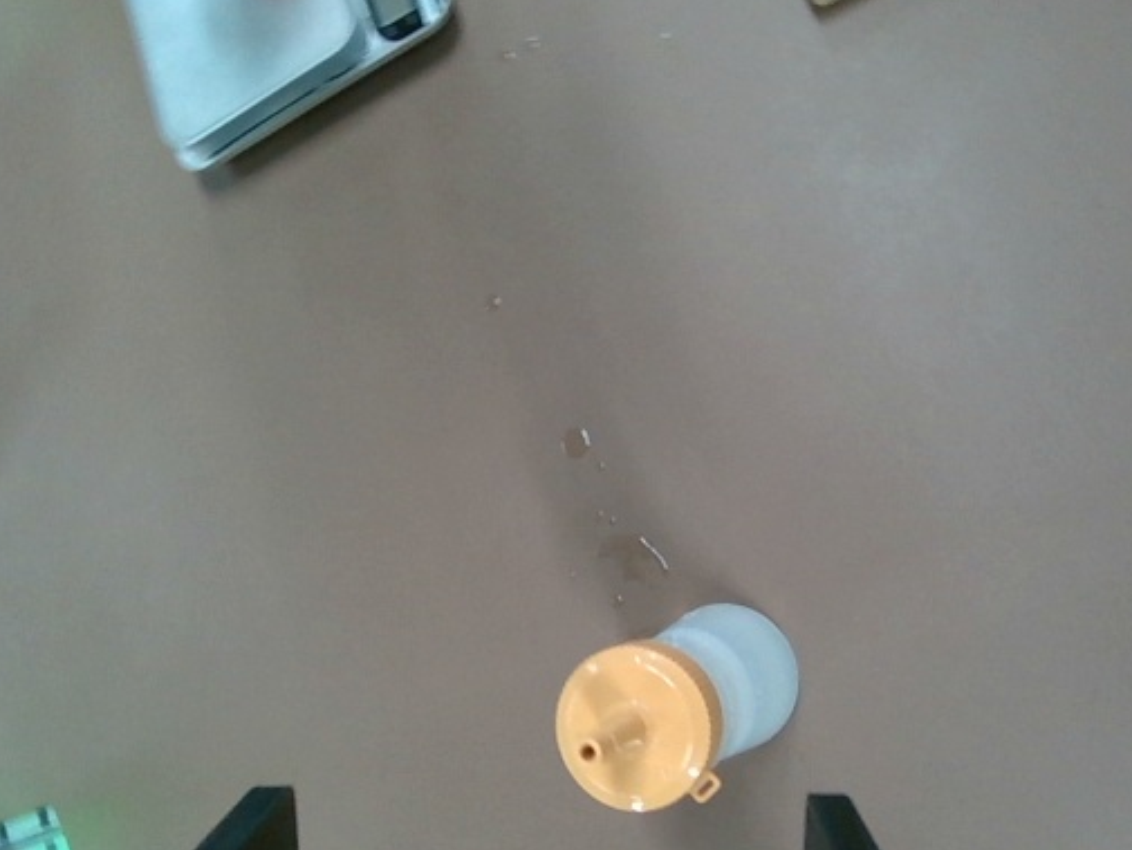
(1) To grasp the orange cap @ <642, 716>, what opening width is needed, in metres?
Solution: 0.053 metres
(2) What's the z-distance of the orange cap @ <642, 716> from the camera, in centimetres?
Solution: 27.6 centimetres
